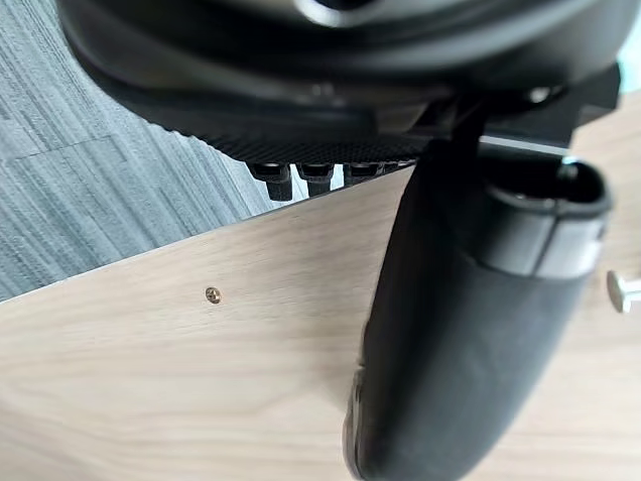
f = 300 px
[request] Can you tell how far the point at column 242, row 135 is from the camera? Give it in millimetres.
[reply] about 62 millimetres
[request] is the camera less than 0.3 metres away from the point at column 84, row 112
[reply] no
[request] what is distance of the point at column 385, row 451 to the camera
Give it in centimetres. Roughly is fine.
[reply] about 7 centimetres
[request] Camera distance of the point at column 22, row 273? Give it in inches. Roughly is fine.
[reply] about 27 inches
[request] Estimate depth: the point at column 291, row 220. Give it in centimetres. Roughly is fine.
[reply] about 12 centimetres
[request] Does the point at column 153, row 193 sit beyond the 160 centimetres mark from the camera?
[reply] no
